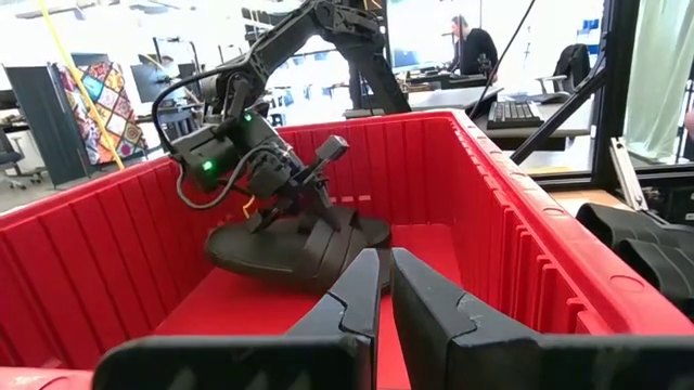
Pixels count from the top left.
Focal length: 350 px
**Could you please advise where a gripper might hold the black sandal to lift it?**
By its strap

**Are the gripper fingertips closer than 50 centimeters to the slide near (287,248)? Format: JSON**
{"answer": true}

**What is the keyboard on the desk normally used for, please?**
Typing on a computer

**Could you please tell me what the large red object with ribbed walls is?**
A plastic bin

